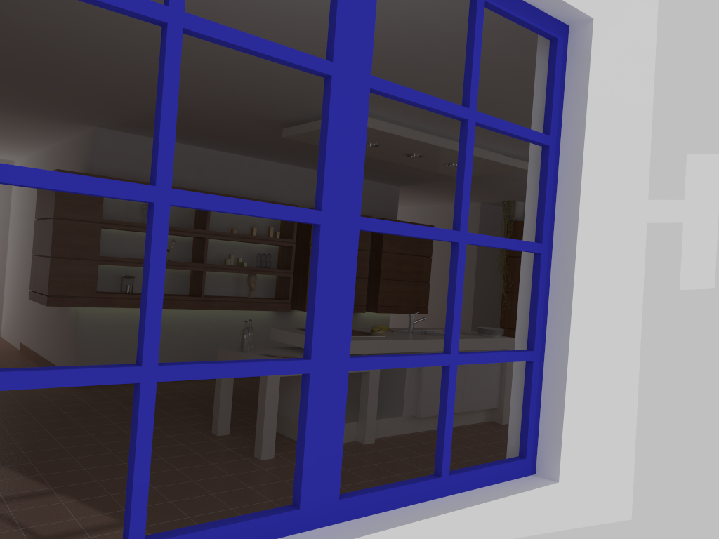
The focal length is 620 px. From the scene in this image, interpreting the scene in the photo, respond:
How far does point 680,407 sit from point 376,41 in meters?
2.21

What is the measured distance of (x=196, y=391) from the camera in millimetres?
6145

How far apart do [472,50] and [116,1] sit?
0.96 metres

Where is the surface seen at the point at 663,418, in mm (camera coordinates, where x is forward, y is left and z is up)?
(2340, -1144, -561)

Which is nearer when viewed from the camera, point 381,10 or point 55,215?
point 381,10

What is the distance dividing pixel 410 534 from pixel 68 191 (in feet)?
3.58

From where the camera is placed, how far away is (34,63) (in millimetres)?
4046

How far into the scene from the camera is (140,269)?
6218mm

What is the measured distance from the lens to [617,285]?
6.82 ft

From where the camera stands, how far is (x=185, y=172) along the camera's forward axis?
6.54 m

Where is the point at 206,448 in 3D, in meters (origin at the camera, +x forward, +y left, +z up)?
(4.32, 1.06, -1.24)

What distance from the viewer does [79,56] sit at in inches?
151

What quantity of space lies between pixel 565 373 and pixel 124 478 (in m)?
2.79

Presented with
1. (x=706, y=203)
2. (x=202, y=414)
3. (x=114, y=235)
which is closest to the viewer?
(x=706, y=203)

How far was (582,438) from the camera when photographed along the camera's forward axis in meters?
1.99

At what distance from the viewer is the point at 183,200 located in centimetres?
120

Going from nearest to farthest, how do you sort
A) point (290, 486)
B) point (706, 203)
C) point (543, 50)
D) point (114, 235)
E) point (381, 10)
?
point (543, 50)
point (706, 203)
point (381, 10)
point (290, 486)
point (114, 235)

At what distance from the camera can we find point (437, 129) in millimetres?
5021

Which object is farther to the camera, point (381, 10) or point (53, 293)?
point (53, 293)

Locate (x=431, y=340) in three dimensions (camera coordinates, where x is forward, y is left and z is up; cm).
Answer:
(509, -59, -58)

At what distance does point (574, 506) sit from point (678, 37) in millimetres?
1696

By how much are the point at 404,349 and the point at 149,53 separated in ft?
9.08

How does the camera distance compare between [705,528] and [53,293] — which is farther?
[53,293]
